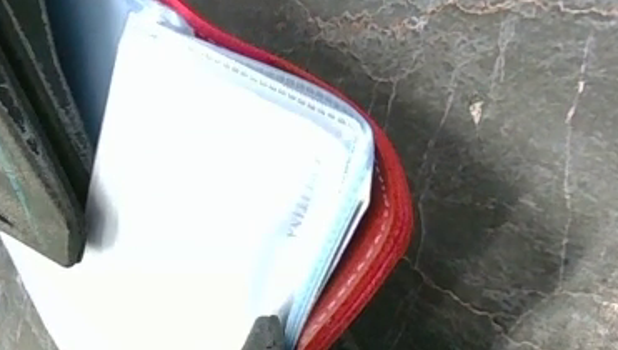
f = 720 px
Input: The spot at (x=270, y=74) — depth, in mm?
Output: 133 mm
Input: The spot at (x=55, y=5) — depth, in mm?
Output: 177 mm
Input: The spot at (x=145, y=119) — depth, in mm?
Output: 146 mm
